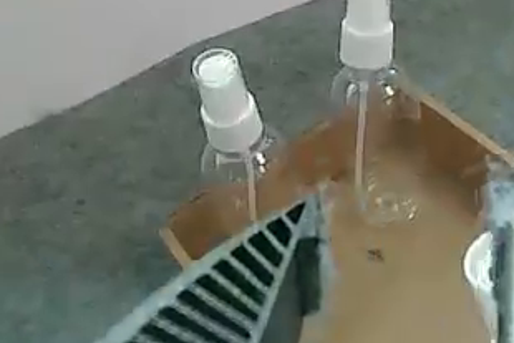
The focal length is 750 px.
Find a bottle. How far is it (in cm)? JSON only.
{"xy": [365, 91], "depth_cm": 33.7}
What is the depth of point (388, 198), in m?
0.406
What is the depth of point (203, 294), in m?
0.105
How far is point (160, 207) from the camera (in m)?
0.427
